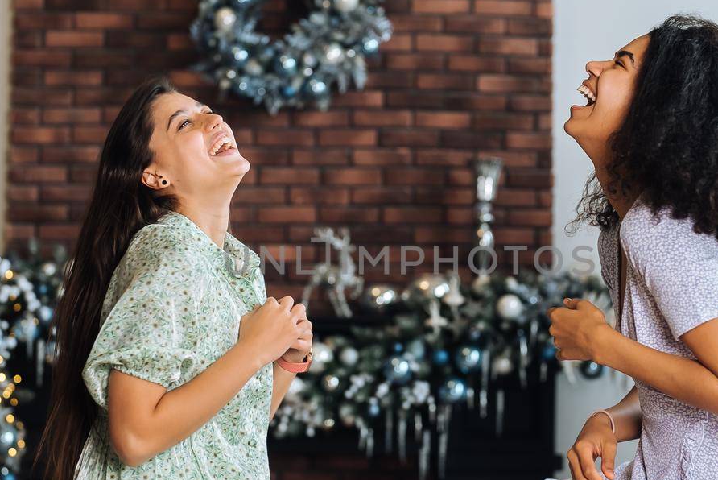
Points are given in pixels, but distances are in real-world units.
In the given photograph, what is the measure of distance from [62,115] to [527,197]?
180 cm

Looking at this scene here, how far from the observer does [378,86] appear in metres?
4.28

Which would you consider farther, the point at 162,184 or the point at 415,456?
the point at 415,456

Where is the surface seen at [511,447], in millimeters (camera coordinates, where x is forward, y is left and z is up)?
(3805, -522, -710)

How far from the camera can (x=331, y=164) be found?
4279 mm

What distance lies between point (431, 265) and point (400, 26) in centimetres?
92

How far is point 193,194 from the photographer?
190cm

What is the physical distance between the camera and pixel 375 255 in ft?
13.8

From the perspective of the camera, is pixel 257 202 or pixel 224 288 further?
pixel 257 202

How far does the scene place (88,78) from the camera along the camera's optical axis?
171 inches

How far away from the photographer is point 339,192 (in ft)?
14.0

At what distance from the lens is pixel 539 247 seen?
13.8 feet

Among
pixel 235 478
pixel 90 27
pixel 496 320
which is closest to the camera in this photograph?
pixel 235 478

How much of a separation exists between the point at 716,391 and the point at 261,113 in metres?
2.97

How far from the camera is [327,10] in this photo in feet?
13.5

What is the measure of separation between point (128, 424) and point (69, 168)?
2942 millimetres

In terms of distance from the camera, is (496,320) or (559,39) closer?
(496,320)

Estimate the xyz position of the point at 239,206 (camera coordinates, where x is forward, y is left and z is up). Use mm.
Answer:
(4275, 453, 126)

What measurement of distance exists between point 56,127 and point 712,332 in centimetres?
331

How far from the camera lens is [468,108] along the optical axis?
14.0 feet

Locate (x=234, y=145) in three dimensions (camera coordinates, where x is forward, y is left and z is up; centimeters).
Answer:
(192, 21, 16)

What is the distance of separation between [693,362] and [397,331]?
85.7 inches

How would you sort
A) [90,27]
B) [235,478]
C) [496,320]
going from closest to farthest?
[235,478] < [496,320] < [90,27]
